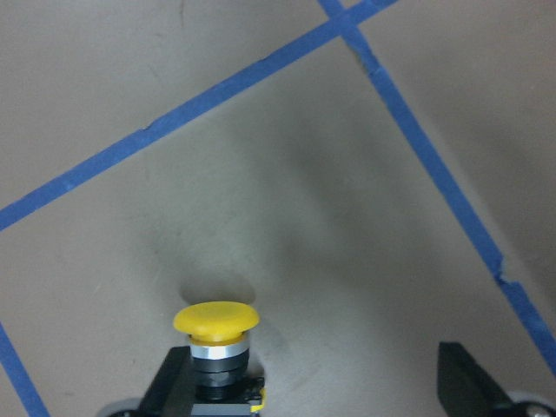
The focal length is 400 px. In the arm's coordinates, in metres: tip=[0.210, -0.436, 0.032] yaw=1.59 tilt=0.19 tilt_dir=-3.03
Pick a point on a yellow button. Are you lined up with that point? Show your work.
Yellow button: at (217, 321)
Where the gripper would land: (307, 330)
Offset right in the picture ≈ -0.040 m
Offset up in the picture ≈ 0.012 m
Picture right, in the arm's axes = (cos(yaw), sin(yaw)) = (cos(1.59), sin(1.59)) = (-0.019, 1.000)
Picture up, in the arm's axes = (-sin(yaw), cos(yaw)) = (-1.000, -0.019)
Move = offset right × picture right + offset up × picture up = -0.040 × (-0.019, 1.000) + 0.012 × (-1.000, -0.019) = (-0.011, -0.040) m
Target = tip + move = (0.210, -0.436) + (-0.011, -0.040) = (0.199, -0.476) m
Distance to move = √((-0.011)² + (-0.040)²) = 0.041 m
Lined up (within 0.02 m)? 0.041 ≥ 0.02, so no
